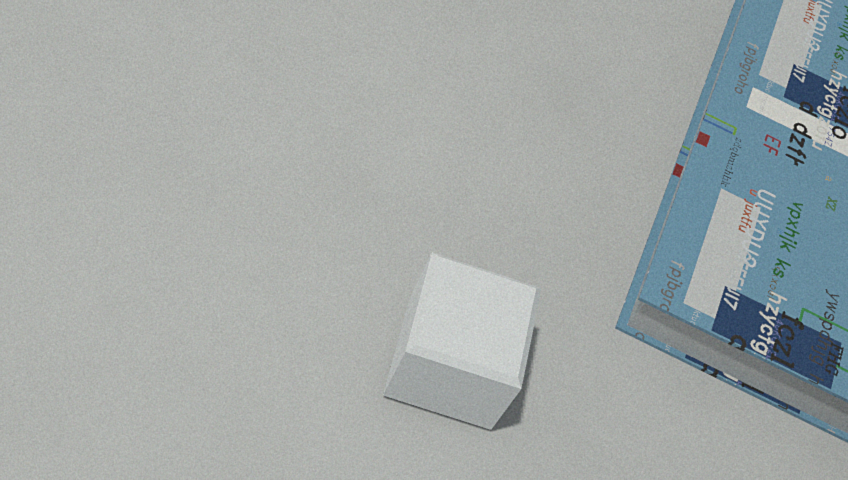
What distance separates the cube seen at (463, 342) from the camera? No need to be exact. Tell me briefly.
Maybe 9 inches.

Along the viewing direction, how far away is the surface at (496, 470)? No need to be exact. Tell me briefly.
Somewhere near 9 inches.

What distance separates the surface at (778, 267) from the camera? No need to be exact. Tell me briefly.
That's 10 inches.

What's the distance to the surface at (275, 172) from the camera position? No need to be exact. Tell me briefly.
The depth is 10 inches.

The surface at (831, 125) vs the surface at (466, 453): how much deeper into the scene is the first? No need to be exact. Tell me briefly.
2 inches farther.

